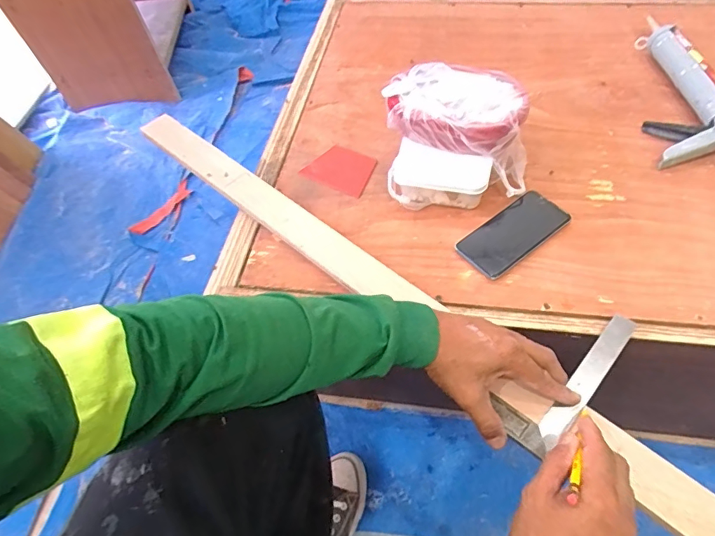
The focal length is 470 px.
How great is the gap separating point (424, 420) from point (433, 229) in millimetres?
377

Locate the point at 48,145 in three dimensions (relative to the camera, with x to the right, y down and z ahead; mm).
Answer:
(-866, -345, 1387)

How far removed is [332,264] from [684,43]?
0.680 m

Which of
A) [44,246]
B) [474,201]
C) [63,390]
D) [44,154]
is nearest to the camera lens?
[63,390]

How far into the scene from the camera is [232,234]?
68.3 centimetres

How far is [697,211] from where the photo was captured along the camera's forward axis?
613mm

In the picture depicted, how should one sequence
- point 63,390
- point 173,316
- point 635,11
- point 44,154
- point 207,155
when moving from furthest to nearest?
point 44,154, point 635,11, point 207,155, point 173,316, point 63,390

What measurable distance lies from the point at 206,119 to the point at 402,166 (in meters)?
0.913

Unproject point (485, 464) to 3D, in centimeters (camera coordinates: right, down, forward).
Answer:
(21.7, 33.2, 78.2)

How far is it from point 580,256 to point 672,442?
41.2cm

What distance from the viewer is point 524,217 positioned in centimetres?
63.7

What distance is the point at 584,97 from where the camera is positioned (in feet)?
2.538

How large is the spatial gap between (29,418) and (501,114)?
22.27 inches

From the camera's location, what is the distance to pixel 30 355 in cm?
29.0

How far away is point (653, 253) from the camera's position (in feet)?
1.927

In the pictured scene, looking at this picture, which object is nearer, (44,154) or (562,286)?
(562,286)

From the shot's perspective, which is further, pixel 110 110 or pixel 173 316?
pixel 110 110

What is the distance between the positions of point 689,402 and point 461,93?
533 mm

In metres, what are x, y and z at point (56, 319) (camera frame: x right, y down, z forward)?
(-0.197, 0.034, 0.323)

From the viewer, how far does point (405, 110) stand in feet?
2.080

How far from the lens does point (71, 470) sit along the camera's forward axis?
0.312m

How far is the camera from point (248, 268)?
646 millimetres

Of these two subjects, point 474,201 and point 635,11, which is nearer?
point 474,201
